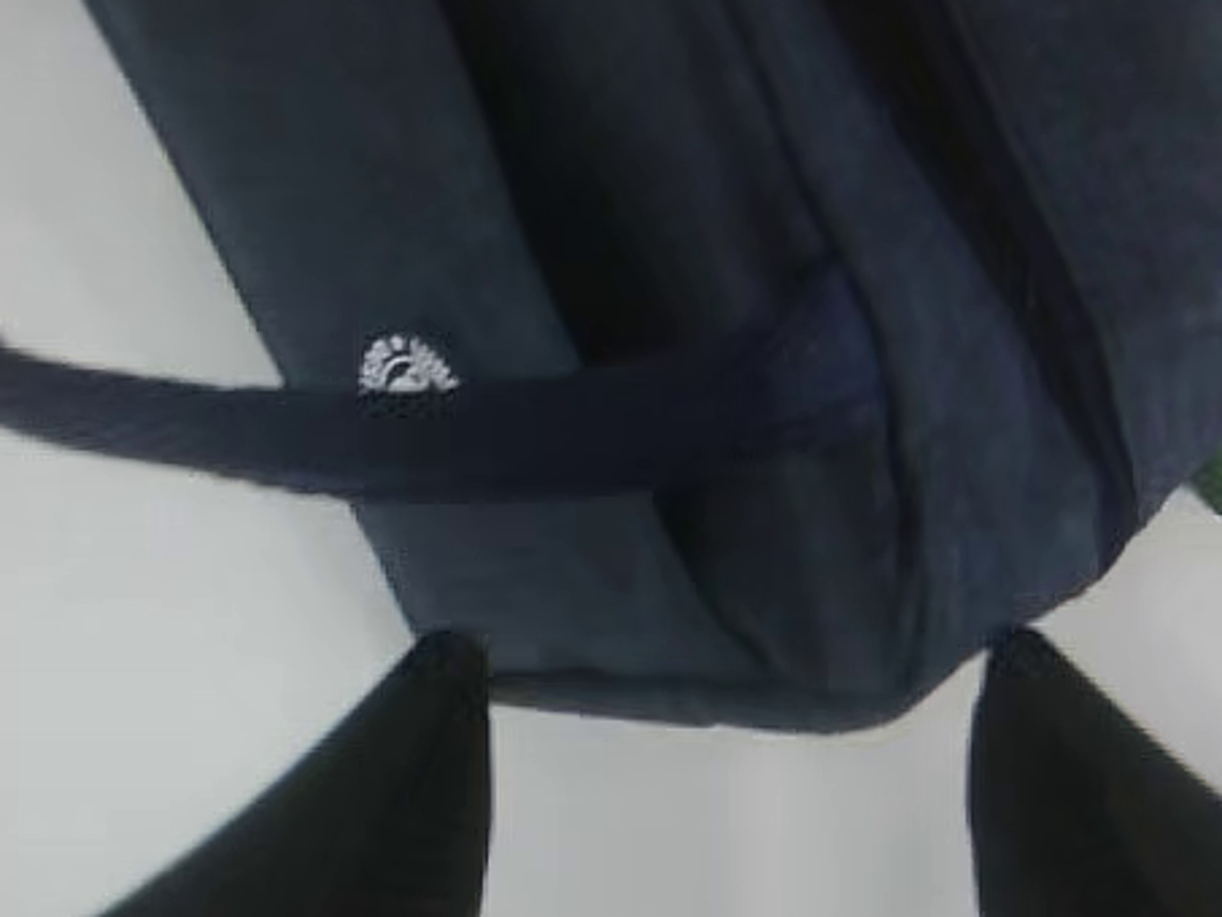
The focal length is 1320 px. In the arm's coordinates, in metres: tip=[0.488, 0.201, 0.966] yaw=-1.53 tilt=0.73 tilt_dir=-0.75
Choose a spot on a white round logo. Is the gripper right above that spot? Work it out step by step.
White round logo: pixel (400, 365)
Where the gripper would land: (213, 622)
Error right in the picture ≈ 0.015 m
Error up in the picture ≈ 0.051 m
Picture right, in the arm's axes = (cos(yaw), sin(yaw)) = (cos(-1.53), sin(-1.53)) = (0.041, -0.999)
Picture up, in the arm's axes = (-sin(yaw), cos(yaw)) = (0.999, 0.041)
Move = error right × picture right + error up × picture up = 0.015 × (0.041, -0.999) + 0.051 × (0.999, 0.041) = (0.052, -0.013) m
Goal = tip + move = (0.488, 0.201) + (0.052, -0.013) = (0.540, 0.188) m
Length of the move = √(0.052² + (-0.013)²) = 0.054 m
Lined up (within 0.02 m)? 0.054 ≥ 0.02, so no
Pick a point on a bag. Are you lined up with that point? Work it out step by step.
Bag: pixel (759, 168)
Where the gripper would land: (213, 622)
Error right in the picture ≈ 0.021 m
Error up in the picture ≈ 0.065 m
Picture right, in the arm's axes = (cos(yaw), sin(yaw)) = (cos(-1.53), sin(-1.53)) = (0.041, -0.999)
Picture up, in the arm's axes = (-sin(yaw), cos(yaw)) = (0.999, 0.041)
Move = error right × picture right + error up × picture up = 0.021 × (0.041, -0.999) + 0.065 × (0.999, 0.041) = (0.066, -0.018) m
Goal = tip + move = (0.488, 0.201) + (0.066, -0.018) = (0.554, 0.183) m
Length of the move = √(0.066² + (-0.018)²) = 0.068 m
Lined up (within 0.02 m)? 0.068 ≥ 0.02, so no
